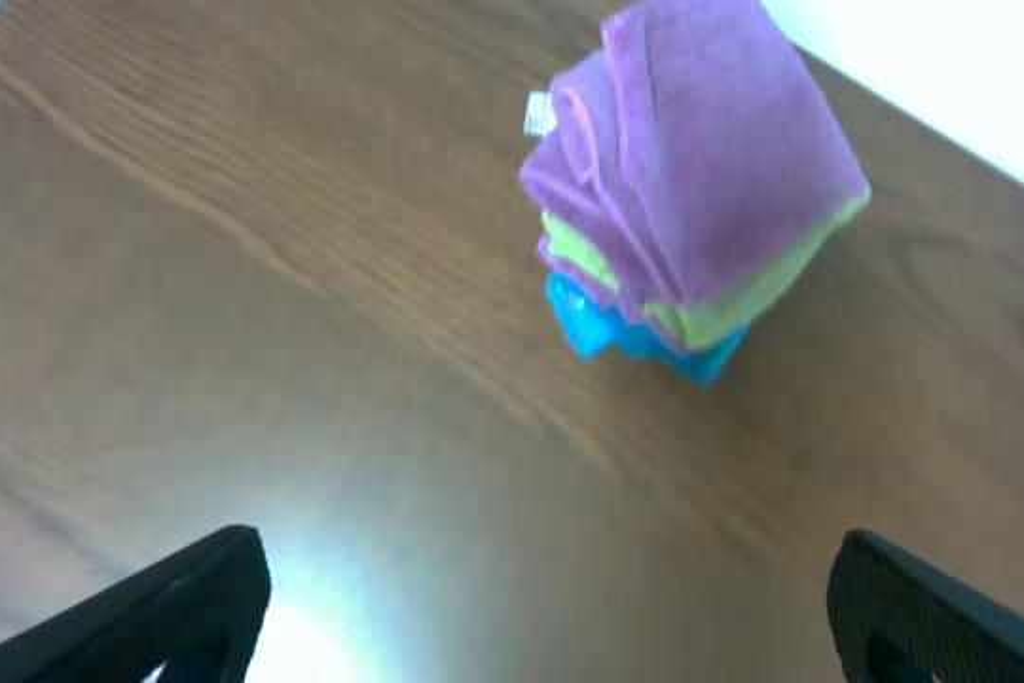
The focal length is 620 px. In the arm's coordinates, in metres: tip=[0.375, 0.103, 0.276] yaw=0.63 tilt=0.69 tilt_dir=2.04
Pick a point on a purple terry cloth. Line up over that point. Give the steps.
Purple terry cloth: pixel (693, 164)
Spot straight below the gripper: (475, 502)
Error right in the image ≈ 0.083 m
Error up in the image ≈ 0.146 m
Image right, in the arm's axes = (cos(yaw), sin(yaw)) = (cos(0.63), sin(0.63)) = (0.808, 0.589)
Image up, in the arm's axes = (-sin(yaw), cos(yaw)) = (-0.589, 0.808)
Move = error right · image right + error up · image up = 0.083 · (0.808, 0.589) + 0.146 · (-0.589, 0.808) = (-0.019, 0.167) m
Goal = tip + move = (0.375, 0.103) + (-0.019, 0.167) = (0.356, 0.270) m
Length of the move = √((-0.019)² + 0.167²) = 0.168 m
Lined up before moving (within 0.02 m)? 0.168 ≥ 0.02, so no
